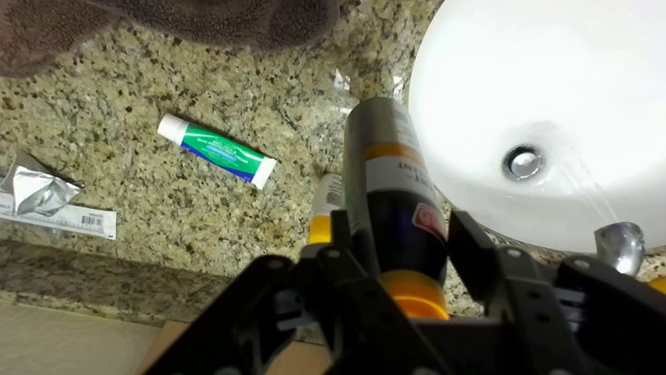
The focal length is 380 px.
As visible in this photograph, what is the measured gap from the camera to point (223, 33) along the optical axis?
0.980 ft

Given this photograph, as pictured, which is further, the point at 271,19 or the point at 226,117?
the point at 226,117

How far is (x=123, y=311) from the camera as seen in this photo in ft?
1.339

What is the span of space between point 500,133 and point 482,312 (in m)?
0.233

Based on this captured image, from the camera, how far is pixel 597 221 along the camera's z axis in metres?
0.417

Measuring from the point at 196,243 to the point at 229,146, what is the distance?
14.3 centimetres

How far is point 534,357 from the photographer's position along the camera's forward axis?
0.074 meters

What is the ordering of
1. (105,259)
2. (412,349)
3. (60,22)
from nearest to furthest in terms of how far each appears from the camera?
(412,349) → (60,22) → (105,259)

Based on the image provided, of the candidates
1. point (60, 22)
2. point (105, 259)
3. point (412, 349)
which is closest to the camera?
point (412, 349)

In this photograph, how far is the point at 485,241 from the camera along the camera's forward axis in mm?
137

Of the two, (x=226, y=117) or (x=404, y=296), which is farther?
(x=226, y=117)

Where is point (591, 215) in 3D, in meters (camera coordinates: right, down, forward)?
(0.281, 0.029, 0.415)

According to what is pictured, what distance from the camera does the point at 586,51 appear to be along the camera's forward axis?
0.340m

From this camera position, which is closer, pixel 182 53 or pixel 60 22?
pixel 60 22

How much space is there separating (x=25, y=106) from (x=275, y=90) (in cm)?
26.1

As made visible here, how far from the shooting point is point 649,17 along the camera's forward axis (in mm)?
325

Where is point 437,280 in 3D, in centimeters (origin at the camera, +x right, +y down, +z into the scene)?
(3.9, 3.4, 14.3)

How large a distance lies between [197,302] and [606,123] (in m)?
0.464

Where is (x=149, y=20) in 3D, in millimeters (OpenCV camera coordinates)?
(-138, -127, 287)

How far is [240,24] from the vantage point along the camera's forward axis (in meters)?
0.301

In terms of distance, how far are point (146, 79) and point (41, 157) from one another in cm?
16.1

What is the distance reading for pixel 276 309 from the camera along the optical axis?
11.2 cm

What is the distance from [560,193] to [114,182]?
48.5cm
